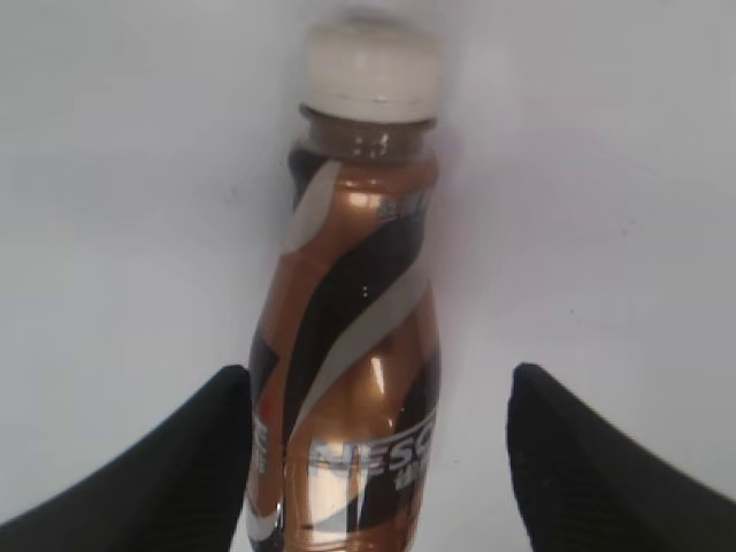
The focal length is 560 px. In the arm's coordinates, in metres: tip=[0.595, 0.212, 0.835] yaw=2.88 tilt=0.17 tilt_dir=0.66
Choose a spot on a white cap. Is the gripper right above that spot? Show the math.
White cap: pixel (372, 66)
Where the gripper would land: (387, 343)
Offset right in the image: about -0.005 m
Offset up in the image: about 0.063 m
Image right, in the arm's axes = (cos(yaw), sin(yaw)) = (cos(2.88), sin(2.88)) = (-0.966, 0.259)
Image up, in the arm's axes = (-sin(yaw), cos(yaw)) = (-0.259, -0.966)
Move = offset right * image right + offset up * image up = -0.005 * (-0.966, 0.259) + 0.063 * (-0.259, -0.966) = (-0.011, -0.062) m
Goal = tip + move = (0.595, 0.212) + (-0.011, -0.062) = (0.584, 0.150) m
Length of the move = sqrt((-0.011)^2 + (-0.062)^2) = 0.063 m
Lined up (within 0.02 m)? 0.063 >= 0.02, so no
